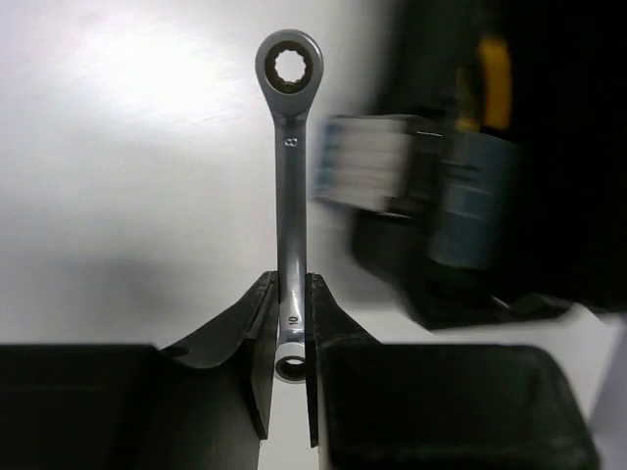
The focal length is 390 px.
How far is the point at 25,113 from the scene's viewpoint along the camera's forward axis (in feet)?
0.710

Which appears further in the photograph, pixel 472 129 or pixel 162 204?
pixel 472 129

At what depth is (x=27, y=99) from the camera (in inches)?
8.47

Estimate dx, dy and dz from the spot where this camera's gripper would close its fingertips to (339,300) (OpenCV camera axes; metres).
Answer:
(0.035, 0.038, 0.191)

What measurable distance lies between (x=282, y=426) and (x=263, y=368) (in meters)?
0.285

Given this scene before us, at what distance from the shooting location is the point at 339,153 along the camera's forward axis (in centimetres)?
30.0

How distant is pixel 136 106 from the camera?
9.41 inches

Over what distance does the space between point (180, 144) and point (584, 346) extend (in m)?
0.607

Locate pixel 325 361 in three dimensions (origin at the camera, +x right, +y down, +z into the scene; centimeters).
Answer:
(0.2, 1.4, 4.3)

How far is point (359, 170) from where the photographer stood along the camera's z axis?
28.6 cm

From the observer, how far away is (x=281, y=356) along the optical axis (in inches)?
5.07

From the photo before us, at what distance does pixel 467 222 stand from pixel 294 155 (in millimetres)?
268

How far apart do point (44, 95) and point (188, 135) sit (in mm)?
82

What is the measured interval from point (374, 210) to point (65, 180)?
7.85 inches

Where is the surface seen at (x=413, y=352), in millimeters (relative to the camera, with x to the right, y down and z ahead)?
(9, 10, 33)

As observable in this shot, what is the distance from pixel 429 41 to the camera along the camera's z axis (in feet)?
0.684

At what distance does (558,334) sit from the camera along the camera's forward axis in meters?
0.511

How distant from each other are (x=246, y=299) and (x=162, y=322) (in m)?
0.193

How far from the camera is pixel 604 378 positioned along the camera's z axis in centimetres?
60.3

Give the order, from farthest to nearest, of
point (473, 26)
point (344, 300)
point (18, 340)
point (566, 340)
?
point (566, 340), point (344, 300), point (18, 340), point (473, 26)

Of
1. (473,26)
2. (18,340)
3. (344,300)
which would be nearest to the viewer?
(473,26)

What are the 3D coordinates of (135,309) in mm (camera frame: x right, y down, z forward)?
(-119, 50, 268)

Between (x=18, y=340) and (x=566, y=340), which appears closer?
(x=18, y=340)

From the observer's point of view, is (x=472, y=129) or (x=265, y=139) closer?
(x=265, y=139)

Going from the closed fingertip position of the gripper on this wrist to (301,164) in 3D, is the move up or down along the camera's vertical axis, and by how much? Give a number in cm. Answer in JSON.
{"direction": "up", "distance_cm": 4.2}

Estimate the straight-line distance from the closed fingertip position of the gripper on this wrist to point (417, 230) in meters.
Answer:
0.115

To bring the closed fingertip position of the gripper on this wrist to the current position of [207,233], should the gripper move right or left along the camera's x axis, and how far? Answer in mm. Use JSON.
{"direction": "left", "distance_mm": 66}
